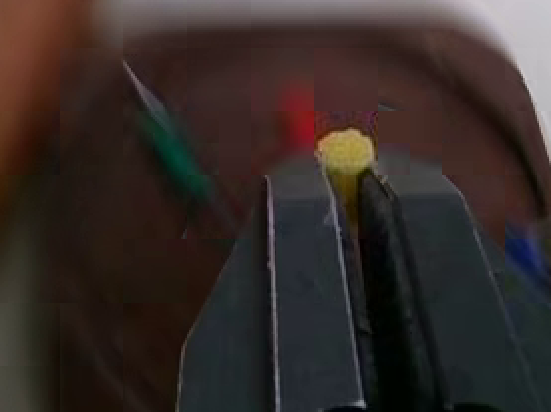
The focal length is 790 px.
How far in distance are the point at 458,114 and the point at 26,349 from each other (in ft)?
0.292

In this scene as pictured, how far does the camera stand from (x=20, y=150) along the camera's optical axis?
13.6cm

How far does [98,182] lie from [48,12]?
0.124 ft

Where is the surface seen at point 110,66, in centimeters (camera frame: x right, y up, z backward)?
(-3.1, 2.6, -14.6)

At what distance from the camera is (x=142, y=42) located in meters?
0.150

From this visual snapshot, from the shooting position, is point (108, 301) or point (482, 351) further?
point (108, 301)

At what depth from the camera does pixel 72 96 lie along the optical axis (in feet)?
0.466

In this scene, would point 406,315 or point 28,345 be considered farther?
point 28,345

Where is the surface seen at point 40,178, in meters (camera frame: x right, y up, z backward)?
(-0.041, 0.005, -0.136)

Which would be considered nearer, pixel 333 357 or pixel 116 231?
pixel 333 357

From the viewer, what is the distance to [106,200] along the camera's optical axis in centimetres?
13.5

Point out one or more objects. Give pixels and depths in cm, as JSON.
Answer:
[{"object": "tiny yellow-headed pushpin", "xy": [347, 154], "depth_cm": 9.1}]

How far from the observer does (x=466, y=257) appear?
0.234 feet

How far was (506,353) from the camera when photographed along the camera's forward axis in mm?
64

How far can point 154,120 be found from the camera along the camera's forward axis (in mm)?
143

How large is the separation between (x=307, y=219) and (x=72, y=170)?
0.072 m

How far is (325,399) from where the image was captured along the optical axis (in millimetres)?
60
